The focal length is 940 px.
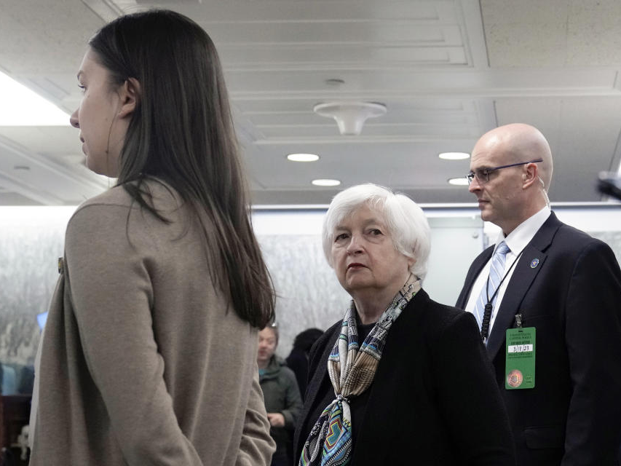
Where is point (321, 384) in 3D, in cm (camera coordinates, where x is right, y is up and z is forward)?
(3, -37, 228)

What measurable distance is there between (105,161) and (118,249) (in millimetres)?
209

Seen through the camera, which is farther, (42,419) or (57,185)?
(57,185)

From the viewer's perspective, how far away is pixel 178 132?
1.26 metres

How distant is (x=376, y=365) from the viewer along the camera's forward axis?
210 centimetres

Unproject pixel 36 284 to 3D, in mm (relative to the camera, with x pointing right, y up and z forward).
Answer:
(-3277, -613, 11149)

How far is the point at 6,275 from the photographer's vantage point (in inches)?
438

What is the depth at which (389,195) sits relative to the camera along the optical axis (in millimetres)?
2387

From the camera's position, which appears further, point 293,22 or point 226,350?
point 293,22

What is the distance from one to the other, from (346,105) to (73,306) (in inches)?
208

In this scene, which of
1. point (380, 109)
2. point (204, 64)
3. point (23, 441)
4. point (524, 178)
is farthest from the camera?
point (23, 441)

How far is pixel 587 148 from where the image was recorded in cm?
727

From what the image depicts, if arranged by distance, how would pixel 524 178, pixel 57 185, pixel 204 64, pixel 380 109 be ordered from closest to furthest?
pixel 204 64 → pixel 524 178 → pixel 380 109 → pixel 57 185

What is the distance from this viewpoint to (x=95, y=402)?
114 cm

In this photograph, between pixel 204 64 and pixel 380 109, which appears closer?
pixel 204 64

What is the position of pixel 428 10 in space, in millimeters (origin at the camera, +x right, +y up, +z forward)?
(570, 1075, 4535)

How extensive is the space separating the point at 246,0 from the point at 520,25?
1.38m

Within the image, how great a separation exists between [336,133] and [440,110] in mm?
954

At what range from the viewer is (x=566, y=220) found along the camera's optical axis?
10.3 m

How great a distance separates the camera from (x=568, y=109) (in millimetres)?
6201

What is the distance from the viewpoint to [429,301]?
2.21 m

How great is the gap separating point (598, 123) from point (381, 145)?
1752mm

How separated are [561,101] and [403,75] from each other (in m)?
1.11
